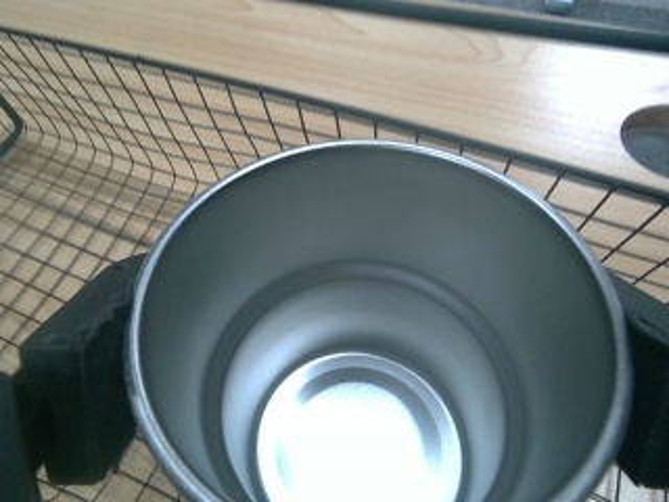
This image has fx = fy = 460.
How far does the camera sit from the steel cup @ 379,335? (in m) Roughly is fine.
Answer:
Looks like 0.11 metres.
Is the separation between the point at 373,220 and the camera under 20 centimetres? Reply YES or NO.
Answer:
YES
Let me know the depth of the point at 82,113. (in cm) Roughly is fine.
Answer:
26 centimetres or so.
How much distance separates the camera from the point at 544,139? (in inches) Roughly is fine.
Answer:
The camera is 9 inches from the point at 544,139.
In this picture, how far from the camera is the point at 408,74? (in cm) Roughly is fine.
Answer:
That's 26 centimetres.
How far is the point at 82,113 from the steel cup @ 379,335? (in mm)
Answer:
Roughly 242 millimetres in a straight line.
